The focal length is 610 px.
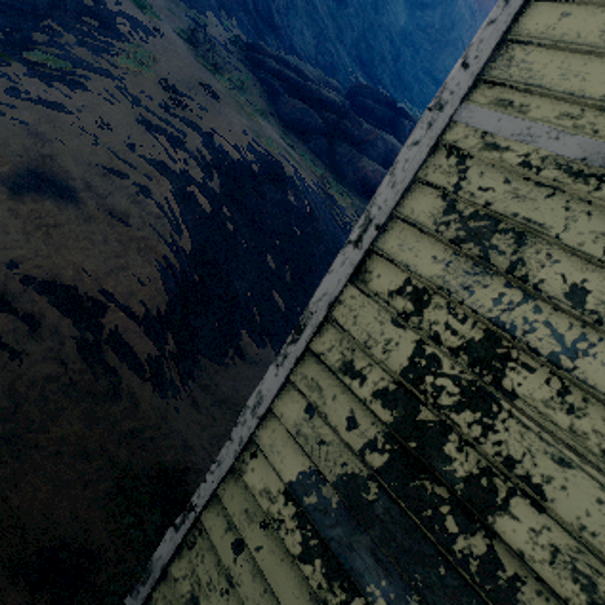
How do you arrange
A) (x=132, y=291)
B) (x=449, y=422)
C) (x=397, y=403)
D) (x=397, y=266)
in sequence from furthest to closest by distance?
(x=132, y=291) > (x=397, y=266) > (x=397, y=403) > (x=449, y=422)

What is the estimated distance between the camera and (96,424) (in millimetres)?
8098

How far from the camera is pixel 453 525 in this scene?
2666mm

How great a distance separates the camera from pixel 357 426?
3.13 metres

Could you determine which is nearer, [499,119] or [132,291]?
[499,119]

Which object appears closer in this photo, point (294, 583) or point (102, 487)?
point (294, 583)

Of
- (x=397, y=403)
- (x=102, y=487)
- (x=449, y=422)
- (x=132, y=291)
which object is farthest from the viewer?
(x=132, y=291)

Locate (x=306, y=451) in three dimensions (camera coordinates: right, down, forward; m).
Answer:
(0.00, 0.78, 3.30)

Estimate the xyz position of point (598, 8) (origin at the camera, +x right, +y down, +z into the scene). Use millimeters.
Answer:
(1268, -1297, 2887)

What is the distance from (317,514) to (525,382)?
121 cm

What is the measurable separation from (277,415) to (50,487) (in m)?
4.35

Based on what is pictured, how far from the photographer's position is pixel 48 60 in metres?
15.6

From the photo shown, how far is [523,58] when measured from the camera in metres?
3.07

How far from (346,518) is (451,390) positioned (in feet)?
2.66

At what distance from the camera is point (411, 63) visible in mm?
60461

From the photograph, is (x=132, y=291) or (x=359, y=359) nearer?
(x=359, y=359)

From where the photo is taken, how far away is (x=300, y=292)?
682 inches

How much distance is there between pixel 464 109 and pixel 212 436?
7888 millimetres

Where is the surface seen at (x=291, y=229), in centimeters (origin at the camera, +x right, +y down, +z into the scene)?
(-45, -220, 1844)

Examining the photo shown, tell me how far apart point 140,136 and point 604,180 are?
13842 millimetres

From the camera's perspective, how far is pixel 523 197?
9.40 feet

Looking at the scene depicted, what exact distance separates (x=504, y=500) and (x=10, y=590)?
15.1ft

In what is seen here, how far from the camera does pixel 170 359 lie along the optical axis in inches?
406
